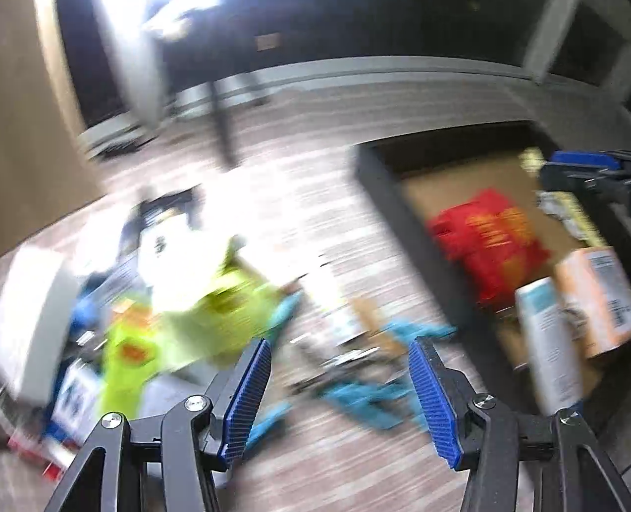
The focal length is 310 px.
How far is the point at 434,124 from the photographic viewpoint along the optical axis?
392 mm

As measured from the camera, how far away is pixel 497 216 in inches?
9.44

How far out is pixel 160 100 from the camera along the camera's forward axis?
0.364 m

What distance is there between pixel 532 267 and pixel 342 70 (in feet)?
1.381

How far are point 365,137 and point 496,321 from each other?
0.879 ft

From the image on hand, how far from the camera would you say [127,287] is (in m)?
0.231

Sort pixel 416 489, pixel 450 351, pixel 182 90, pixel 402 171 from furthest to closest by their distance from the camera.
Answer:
pixel 182 90, pixel 402 171, pixel 450 351, pixel 416 489

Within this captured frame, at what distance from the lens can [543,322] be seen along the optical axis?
7.33 inches

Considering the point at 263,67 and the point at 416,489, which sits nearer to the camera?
the point at 416,489

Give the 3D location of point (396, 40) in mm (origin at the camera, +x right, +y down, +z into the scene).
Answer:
(143, -408, 453)

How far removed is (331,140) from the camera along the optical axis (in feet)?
1.178

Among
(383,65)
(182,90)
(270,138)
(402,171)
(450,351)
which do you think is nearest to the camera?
(450,351)

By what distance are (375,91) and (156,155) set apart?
0.343 m

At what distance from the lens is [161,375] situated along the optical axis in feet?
0.542

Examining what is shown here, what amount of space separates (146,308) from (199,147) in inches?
9.38

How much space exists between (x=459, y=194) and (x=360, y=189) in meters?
0.117

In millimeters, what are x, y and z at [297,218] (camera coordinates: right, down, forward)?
(-17, -36, 295)

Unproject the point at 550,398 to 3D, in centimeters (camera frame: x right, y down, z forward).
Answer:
(18.5, 11.4, 16.9)

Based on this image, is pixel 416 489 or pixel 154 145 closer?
pixel 416 489

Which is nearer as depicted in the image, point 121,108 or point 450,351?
point 450,351

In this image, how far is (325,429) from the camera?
0.647 ft

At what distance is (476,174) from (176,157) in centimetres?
38.1

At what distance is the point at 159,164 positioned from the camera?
34.0 centimetres
